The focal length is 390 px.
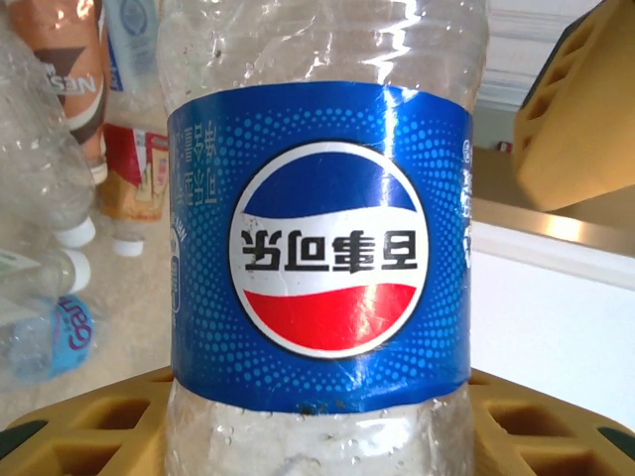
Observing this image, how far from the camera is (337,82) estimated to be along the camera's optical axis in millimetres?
49

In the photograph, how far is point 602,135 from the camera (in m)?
0.112

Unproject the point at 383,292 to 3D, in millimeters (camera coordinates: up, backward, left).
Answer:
(-7, -51, -9)

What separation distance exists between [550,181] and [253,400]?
106 mm

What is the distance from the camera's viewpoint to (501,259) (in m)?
0.747

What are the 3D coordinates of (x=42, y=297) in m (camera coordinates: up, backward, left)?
(-0.051, -0.318, 0.224)

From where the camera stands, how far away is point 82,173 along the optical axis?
1.013ft

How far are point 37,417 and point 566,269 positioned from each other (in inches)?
32.65

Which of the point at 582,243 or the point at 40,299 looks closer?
the point at 40,299

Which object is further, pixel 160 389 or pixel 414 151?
pixel 160 389

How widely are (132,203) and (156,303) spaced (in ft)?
0.667

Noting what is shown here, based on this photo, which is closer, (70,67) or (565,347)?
(70,67)

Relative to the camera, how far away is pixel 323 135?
0.049 meters

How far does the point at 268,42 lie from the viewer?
5.4cm

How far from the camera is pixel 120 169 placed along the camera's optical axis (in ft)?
1.183

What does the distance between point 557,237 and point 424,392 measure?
2.670 ft

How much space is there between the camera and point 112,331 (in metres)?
0.461

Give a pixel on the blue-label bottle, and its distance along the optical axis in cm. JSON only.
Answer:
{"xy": [317, 248], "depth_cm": 5.0}
